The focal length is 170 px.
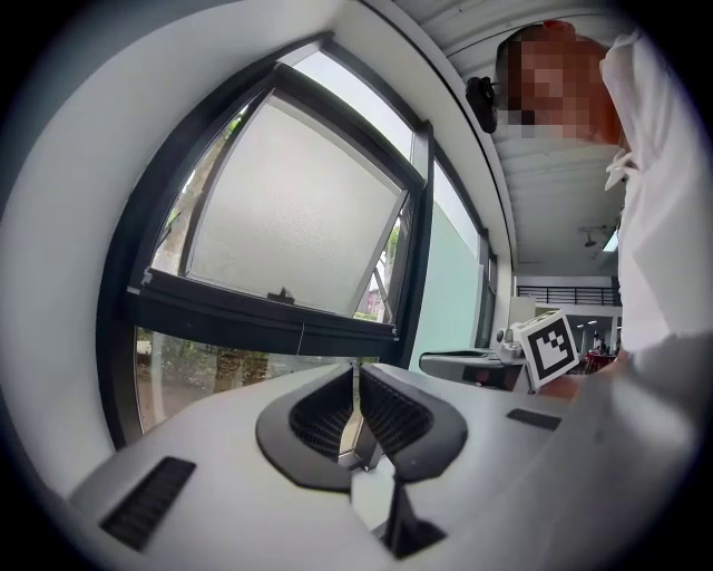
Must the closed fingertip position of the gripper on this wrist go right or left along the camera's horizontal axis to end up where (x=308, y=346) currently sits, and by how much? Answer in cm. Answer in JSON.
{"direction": "left", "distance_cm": 13.6}

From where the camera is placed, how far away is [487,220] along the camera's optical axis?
1.785 m

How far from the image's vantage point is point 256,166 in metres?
0.494

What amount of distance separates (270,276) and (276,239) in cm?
15.4

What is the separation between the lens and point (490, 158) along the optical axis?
1.060m

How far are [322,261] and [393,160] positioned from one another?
1.883 feet

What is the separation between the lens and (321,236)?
723 millimetres

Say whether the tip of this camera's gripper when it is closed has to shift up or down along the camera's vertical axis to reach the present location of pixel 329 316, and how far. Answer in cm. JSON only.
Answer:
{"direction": "down", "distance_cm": 3.9}

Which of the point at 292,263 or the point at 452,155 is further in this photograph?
the point at 452,155

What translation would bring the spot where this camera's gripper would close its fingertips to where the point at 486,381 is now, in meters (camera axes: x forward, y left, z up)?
(0.033, -0.139, -0.056)

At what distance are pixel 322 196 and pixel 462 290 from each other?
1484mm

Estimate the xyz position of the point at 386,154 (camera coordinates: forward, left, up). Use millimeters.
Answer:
(631, -139, 571)

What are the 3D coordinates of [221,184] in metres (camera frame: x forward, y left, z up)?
(0.453, 0.472, 0.352)

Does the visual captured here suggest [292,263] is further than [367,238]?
No

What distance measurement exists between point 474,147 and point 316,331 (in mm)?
1730

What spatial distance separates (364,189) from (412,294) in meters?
0.548

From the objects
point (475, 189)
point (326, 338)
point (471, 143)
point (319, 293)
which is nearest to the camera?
point (326, 338)

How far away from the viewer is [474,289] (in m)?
1.734

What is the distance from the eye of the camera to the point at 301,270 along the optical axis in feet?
2.369

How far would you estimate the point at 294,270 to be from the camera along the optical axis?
2.313 ft

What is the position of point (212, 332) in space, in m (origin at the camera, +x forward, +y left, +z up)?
(0.296, 0.310, -0.108)

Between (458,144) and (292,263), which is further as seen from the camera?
(458,144)

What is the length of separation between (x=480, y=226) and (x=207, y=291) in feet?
8.911

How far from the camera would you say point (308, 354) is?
44.6cm

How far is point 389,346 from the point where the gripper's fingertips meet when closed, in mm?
602

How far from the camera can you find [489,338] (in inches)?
88.89

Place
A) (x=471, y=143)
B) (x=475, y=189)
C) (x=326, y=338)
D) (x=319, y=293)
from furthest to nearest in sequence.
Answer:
(x=475, y=189) > (x=471, y=143) > (x=319, y=293) > (x=326, y=338)
